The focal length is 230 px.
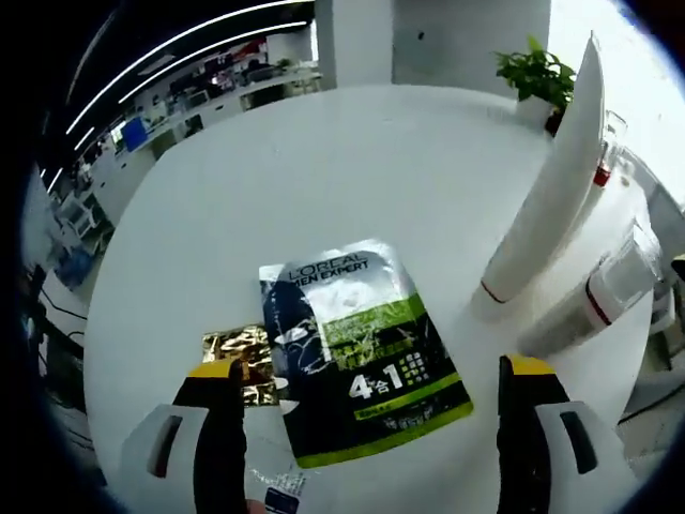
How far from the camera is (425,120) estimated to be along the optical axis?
1.419ft

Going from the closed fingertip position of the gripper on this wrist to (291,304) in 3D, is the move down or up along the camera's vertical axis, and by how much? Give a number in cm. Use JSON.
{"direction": "up", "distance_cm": 1.9}

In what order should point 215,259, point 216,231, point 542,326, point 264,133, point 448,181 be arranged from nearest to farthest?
point 542,326
point 215,259
point 216,231
point 448,181
point 264,133

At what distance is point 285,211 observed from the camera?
237 mm

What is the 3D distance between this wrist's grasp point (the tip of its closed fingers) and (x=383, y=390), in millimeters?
33

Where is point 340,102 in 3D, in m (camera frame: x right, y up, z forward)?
(-0.073, 0.491, 0.559)

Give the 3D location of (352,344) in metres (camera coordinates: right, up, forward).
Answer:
(-0.008, -0.054, 0.146)

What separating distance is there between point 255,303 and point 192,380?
0.107 meters

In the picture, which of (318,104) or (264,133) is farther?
(318,104)

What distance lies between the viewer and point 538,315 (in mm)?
152

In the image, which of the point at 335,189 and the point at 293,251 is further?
the point at 335,189

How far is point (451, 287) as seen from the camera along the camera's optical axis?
174 mm

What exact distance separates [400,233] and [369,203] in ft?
0.177

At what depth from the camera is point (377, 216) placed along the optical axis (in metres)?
0.225

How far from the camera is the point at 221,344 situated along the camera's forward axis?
0.145 m

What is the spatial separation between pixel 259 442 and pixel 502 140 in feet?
2.040

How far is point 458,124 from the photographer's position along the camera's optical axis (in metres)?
0.430

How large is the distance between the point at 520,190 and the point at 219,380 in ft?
1.261

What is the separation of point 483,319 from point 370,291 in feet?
0.300

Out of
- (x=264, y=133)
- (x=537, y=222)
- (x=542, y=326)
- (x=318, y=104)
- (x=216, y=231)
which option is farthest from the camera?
(x=318, y=104)

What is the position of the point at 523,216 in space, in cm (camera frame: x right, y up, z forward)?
(7.5, 2.2, 8.6)

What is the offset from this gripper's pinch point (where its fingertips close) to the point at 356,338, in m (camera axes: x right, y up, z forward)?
(-0.003, -0.001, 0.024)

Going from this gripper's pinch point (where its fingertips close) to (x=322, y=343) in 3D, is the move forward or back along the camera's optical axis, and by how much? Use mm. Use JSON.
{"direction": "forward", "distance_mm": 23}

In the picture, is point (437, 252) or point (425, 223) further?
point (425, 223)

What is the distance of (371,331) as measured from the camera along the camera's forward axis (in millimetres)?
151

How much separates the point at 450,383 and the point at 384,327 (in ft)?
0.199

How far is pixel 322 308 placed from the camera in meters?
0.163
